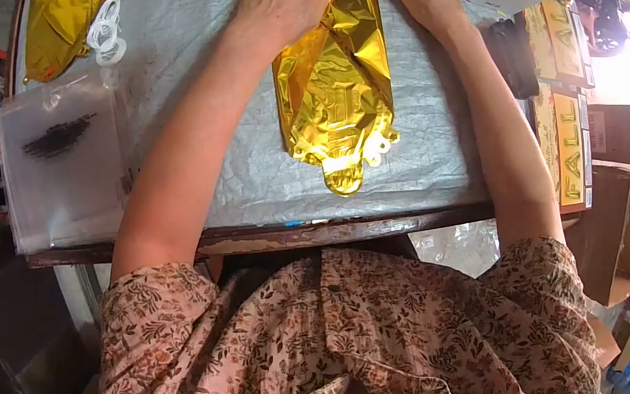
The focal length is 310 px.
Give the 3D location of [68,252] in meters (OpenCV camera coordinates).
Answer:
(-0.316, 0.072, 0.296)

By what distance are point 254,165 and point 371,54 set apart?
181mm

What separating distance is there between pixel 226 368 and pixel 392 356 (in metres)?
0.131

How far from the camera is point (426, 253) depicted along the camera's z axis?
1.192 meters

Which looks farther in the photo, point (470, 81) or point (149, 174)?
point (470, 81)

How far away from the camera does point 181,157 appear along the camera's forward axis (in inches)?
9.36

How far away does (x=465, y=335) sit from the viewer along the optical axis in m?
0.223

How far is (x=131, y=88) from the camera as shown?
289 millimetres

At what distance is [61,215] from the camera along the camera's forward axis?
0.934 feet

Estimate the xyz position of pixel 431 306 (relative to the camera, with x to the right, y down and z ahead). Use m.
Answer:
(0.112, 0.104, 0.265)

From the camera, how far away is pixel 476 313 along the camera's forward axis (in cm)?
26.2

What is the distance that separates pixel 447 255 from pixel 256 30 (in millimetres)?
1207

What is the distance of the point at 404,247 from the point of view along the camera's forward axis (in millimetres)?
506

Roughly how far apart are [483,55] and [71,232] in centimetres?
52.7

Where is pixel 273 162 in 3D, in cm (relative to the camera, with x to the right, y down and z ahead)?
(-4.4, -3.7, 32.3)

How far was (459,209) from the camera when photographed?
350 millimetres

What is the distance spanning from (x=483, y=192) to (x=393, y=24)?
0.776 ft

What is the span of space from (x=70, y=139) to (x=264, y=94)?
0.246 metres

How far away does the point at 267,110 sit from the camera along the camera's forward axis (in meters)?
0.314
